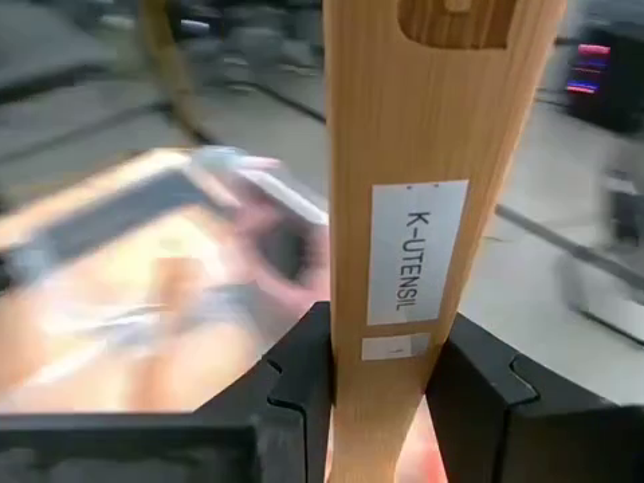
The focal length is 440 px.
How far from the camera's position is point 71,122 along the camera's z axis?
2949mm

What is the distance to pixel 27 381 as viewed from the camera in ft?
1.66

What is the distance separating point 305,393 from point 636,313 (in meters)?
1.84

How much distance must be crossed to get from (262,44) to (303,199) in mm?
3739

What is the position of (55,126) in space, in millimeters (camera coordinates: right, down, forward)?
(-1764, -761, 2932)

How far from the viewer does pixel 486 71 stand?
0.152 ft

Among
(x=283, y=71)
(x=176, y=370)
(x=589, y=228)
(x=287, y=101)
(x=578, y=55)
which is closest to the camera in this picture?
(x=176, y=370)

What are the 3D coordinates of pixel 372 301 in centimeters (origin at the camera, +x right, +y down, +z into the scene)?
(0.8, 1.0, 7.1)

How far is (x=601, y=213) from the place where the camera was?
1.93m

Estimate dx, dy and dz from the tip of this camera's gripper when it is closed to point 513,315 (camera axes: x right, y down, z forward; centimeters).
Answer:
(68.0, 25.2, 143.4)

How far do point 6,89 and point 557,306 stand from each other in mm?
1713

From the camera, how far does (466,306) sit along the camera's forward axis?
159.4 centimetres

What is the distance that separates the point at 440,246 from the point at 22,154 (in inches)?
127.14

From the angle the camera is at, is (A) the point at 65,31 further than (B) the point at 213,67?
No

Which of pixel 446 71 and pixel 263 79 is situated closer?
pixel 446 71

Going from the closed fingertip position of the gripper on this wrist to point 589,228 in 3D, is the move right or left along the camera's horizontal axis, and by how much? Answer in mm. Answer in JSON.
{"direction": "right", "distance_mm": 1168}

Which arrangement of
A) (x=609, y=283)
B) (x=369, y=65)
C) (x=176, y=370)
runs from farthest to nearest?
(x=609, y=283) → (x=176, y=370) → (x=369, y=65)

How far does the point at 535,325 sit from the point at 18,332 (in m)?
1.50

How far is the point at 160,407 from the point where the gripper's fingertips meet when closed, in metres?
0.44

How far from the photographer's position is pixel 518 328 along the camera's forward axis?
1507mm

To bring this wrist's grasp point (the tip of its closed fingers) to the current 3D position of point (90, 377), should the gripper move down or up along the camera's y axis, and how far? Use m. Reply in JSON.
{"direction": "down", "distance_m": 0.137}

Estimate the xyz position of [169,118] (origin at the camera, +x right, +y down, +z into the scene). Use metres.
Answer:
(-1.003, -0.812, 2.904)

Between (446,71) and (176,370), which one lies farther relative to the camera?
(176,370)

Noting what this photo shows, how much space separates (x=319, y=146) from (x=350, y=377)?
2.50 m

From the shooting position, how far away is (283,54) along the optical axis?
349.6 cm

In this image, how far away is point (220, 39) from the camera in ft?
11.48

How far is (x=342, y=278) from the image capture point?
0.07 m
